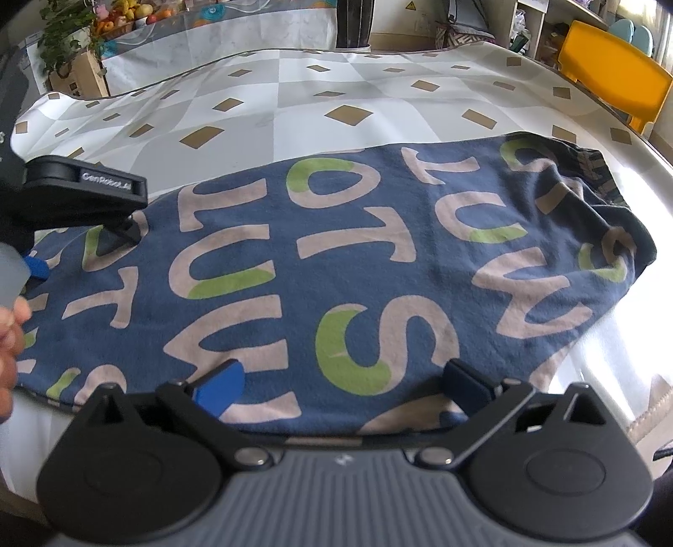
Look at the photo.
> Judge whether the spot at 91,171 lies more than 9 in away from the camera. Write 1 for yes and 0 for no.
0
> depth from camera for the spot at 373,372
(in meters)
0.152
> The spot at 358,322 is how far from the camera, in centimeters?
16.8
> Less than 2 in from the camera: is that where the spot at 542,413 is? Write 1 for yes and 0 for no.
0
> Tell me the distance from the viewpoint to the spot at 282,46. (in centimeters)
119.1
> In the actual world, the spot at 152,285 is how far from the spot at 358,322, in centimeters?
13.7
